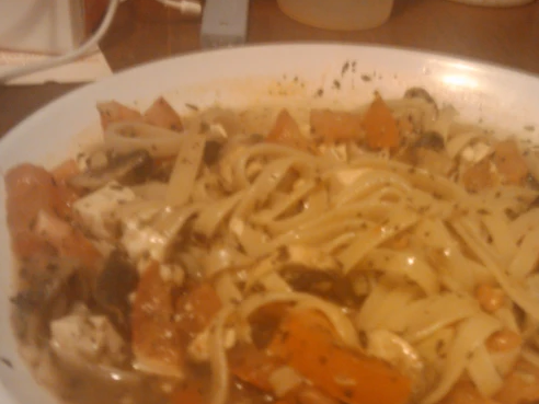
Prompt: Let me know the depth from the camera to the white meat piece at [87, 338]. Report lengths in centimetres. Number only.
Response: 33.4

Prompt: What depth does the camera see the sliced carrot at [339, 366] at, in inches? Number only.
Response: 12.6

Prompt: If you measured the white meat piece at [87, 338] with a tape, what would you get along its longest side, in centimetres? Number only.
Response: 2.7

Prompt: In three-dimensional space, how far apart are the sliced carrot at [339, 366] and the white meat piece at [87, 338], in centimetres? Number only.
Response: 8.6

